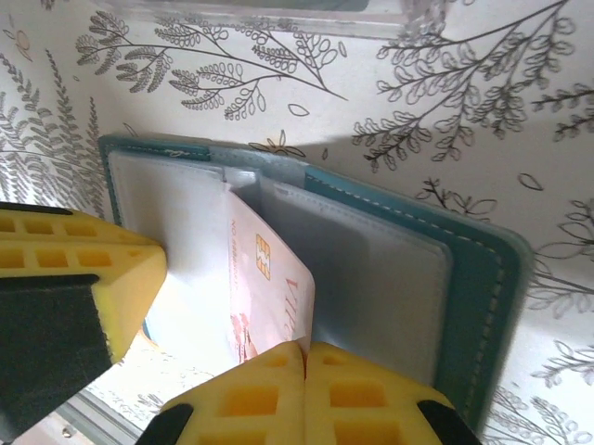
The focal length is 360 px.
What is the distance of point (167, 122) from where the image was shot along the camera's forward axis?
0.129 metres

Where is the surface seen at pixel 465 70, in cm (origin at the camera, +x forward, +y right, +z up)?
(8.0, 3.7, 3.4)

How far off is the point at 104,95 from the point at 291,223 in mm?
92

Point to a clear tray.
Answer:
(278,18)

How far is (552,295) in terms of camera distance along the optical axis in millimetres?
88

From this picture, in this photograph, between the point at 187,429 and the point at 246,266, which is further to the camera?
the point at 246,266

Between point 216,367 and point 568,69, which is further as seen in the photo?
point 216,367

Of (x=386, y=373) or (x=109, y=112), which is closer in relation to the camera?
(x=386, y=373)

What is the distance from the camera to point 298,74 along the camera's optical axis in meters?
0.099

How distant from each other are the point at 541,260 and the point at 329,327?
6.6 centimetres

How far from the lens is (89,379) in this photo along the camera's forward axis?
0.117m

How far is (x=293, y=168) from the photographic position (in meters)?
0.109

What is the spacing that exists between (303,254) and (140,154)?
73 millimetres

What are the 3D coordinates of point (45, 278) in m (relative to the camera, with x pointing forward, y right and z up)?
(0.098, -0.070, -0.015)

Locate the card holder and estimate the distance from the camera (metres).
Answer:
(464,269), 0.095 metres

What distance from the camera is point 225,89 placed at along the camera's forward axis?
112 mm

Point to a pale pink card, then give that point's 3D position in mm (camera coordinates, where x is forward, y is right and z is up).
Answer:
(272,278), at (106, -8, -16)

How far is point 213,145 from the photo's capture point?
12.2cm

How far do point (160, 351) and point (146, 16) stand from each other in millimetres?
159

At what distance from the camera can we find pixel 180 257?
143 millimetres
